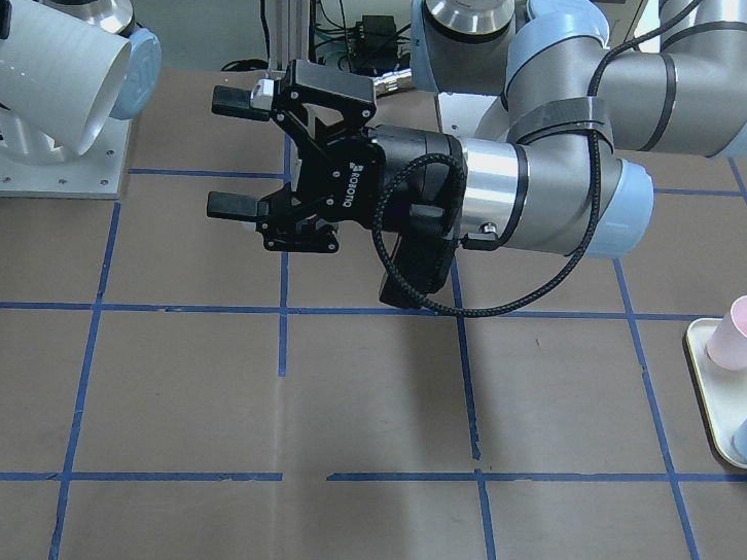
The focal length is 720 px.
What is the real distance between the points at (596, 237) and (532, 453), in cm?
41.0
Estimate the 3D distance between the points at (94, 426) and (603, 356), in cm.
66.1
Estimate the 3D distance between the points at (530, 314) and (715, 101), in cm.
45.5
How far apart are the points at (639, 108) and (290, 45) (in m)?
0.732
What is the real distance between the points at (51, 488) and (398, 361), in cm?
45.0
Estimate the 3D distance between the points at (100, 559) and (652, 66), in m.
0.716
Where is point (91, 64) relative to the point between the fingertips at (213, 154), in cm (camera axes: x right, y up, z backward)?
-5.9, 3.0, 8.1
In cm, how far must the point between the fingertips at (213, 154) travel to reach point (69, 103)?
10.6
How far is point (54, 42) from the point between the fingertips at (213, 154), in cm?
12.3
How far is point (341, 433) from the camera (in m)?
0.885
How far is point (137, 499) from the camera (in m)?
0.830
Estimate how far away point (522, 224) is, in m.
0.519
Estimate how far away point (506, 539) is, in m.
0.828
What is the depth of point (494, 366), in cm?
94.2
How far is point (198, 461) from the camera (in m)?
0.859
